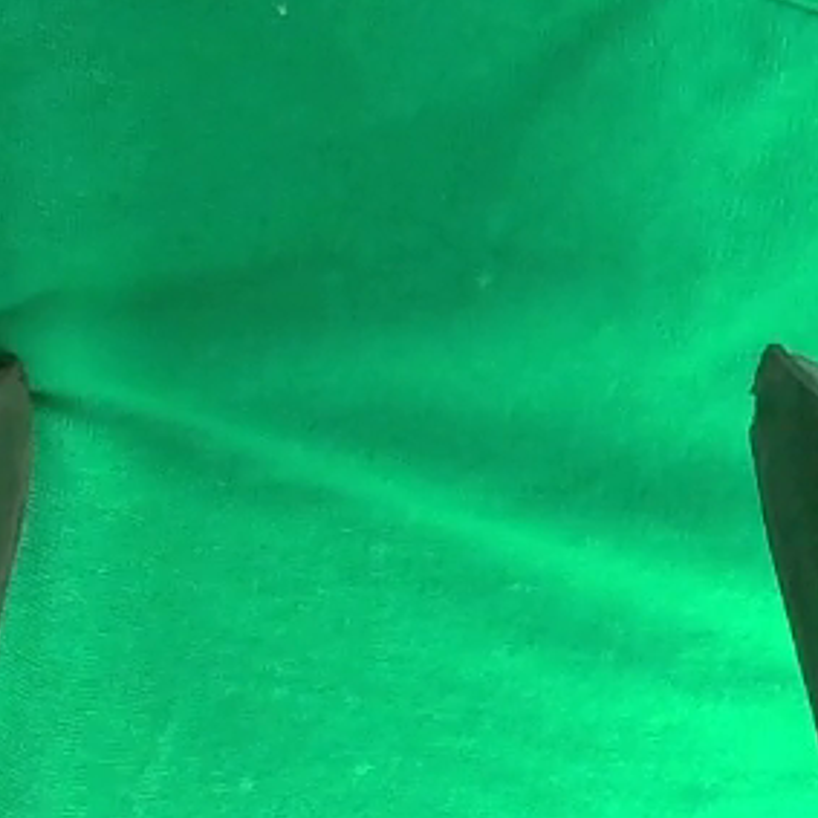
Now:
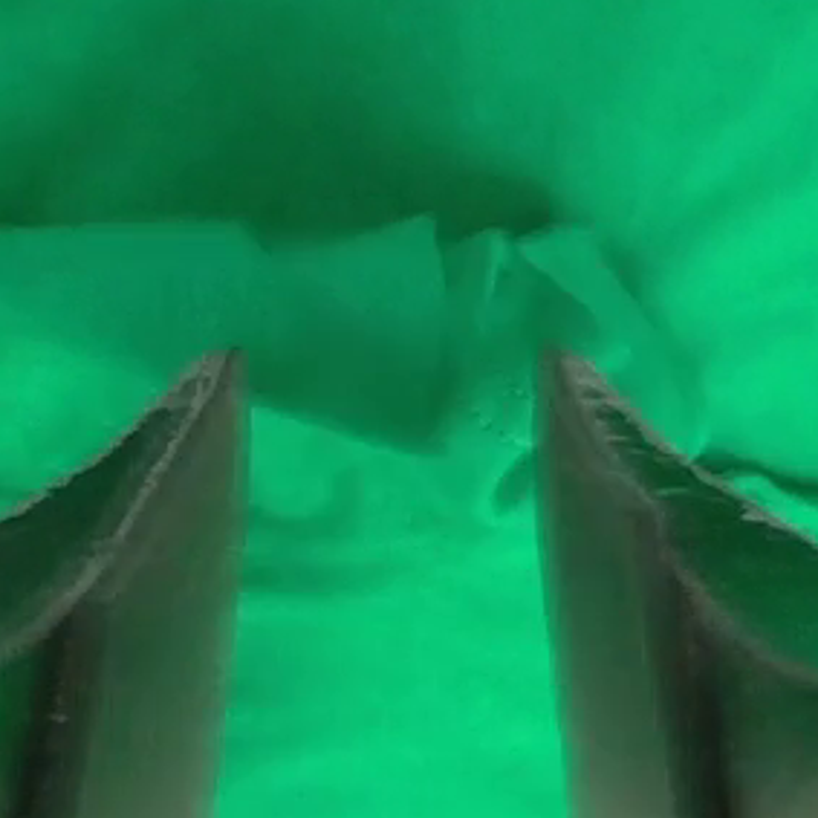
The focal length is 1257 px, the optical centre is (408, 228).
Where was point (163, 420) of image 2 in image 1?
on the gripper
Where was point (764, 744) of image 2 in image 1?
on the gripper
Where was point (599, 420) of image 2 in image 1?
on the gripper
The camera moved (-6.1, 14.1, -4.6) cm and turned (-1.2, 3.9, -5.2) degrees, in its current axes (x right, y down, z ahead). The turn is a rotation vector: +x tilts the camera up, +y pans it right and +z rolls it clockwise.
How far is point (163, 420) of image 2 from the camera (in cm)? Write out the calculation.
Same point in image 1: it moves with the camera, so can't triangulate
Depth ≈ 12.0 cm
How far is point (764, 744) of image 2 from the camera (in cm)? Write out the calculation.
Same point in image 1: it moves with the camera, so can't triangulate
Depth ≈ 5.7 cm
